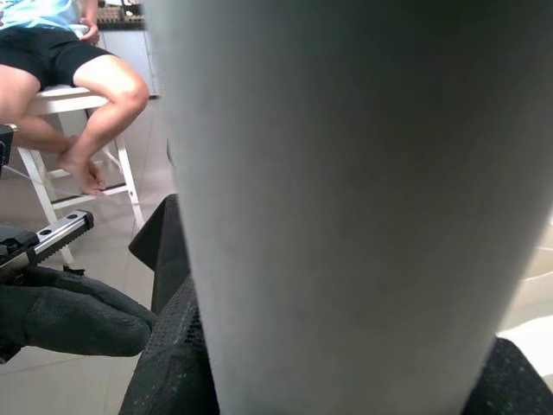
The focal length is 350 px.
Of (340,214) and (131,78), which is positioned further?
(131,78)

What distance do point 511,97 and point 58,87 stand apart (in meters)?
1.266

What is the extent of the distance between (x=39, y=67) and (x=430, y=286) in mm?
1275

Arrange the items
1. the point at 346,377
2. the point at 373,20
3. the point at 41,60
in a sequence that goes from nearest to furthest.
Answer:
the point at 373,20
the point at 346,377
the point at 41,60

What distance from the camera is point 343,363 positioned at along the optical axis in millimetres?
58

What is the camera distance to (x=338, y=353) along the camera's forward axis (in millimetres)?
57

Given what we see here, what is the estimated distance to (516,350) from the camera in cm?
6.9

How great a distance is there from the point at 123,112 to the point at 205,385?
1.111m

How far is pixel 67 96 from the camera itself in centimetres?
104.1

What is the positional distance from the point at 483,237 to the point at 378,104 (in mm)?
26

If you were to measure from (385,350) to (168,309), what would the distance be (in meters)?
0.042

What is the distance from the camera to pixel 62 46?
1039mm

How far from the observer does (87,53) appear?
3.440ft

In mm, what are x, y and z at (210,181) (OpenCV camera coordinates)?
(-10, -3, 53)

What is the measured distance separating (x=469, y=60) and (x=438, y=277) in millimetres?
30

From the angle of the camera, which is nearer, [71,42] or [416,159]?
[416,159]

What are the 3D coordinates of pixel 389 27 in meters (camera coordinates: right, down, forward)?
(0.013, -0.020, 0.039)

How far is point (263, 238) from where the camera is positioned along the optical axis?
0.052 metres

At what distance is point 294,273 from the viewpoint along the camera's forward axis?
5.2 cm

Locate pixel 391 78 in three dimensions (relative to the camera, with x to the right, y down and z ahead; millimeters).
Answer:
(13, -15, 41)

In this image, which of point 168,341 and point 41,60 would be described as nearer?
point 168,341

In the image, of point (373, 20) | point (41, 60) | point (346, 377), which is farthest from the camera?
point (41, 60)

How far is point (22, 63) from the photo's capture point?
3.264 ft
